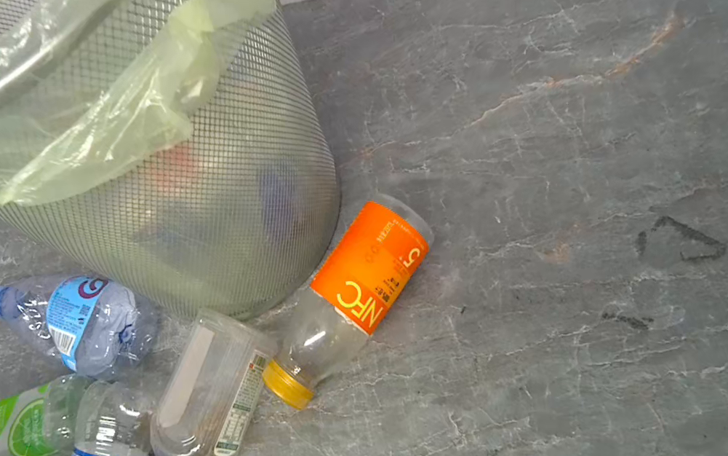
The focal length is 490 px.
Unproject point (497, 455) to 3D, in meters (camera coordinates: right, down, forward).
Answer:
(0.085, 0.141, 0.333)

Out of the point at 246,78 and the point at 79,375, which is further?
the point at 79,375

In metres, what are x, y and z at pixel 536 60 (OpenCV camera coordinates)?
(0.146, -0.135, 0.469)

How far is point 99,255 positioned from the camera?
279 millimetres

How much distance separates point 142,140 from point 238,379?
0.195 m

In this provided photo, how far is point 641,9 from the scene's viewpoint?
46.7cm

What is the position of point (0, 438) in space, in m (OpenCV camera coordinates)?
(-0.300, 0.162, 0.353)

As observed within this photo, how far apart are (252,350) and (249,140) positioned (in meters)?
0.147

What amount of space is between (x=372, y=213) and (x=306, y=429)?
0.162 metres

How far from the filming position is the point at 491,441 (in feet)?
1.109

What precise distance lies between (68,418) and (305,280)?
21.9 centimetres

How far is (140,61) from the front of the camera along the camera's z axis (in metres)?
0.188

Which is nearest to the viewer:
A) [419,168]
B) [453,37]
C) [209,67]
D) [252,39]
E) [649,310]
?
[209,67]

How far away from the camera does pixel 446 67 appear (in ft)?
1.607

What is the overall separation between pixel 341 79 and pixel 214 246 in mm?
264

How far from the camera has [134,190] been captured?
0.244 m

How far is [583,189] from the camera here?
0.405m

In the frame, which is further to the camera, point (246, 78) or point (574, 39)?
point (574, 39)

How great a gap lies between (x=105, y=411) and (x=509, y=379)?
29.9 centimetres

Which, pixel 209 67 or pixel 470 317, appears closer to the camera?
pixel 209 67

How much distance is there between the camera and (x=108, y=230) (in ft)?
0.843

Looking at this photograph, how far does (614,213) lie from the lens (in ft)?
1.285

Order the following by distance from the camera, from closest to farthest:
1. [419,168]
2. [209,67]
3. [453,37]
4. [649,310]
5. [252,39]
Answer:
1. [209,67]
2. [252,39]
3. [649,310]
4. [419,168]
5. [453,37]
